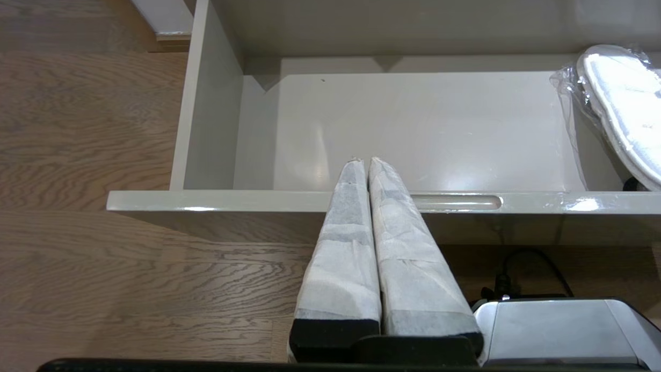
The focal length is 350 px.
- What's farther from the viewpoint: the slot notch at [458, 202] or the spot at [20, 155]?
- The spot at [20, 155].
- So which is further, the spot at [186, 242] or the spot at [62, 113]?
- The spot at [62, 113].
- Depth-wise, how much farther is the spot at [586, 284] than the spot at [454, 98], in inches? Round it. Spell it out.
- Ten inches.
- distance from camera to the spot at [314, 91], in inches? Round it. Spell it out.
- Twenty-three inches.
- Tell me the distance from the viewpoint to the spot at [640, 23]. Measure in inches. Round it. Spell it out.
- Nineteen inches.
